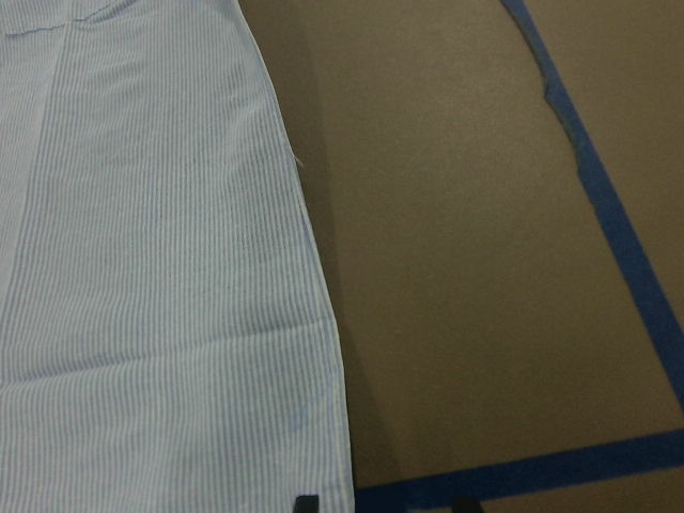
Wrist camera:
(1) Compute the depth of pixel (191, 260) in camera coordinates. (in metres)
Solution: 0.221 metres
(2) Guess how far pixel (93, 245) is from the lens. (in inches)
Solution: 9.5 inches
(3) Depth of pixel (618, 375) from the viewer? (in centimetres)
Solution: 16.0 centimetres
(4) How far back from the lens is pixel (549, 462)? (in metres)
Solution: 0.155 metres
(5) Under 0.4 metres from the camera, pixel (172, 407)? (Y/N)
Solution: Y
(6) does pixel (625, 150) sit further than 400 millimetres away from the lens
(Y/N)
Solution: N
